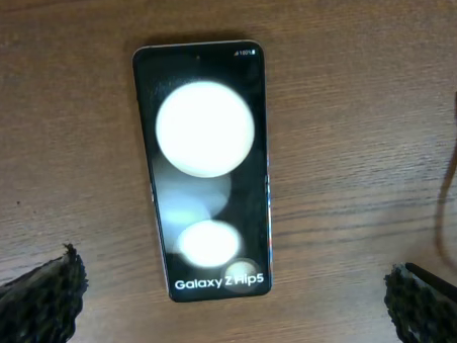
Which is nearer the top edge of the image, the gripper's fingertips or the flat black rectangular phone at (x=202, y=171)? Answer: the flat black rectangular phone at (x=202, y=171)
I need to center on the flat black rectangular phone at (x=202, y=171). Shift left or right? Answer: left
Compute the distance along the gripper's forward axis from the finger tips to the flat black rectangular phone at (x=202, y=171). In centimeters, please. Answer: 10.6 cm
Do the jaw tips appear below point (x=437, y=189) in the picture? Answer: yes
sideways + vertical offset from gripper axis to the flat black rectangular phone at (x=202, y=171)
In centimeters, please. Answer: left by 2.4 cm / down by 2.1 cm
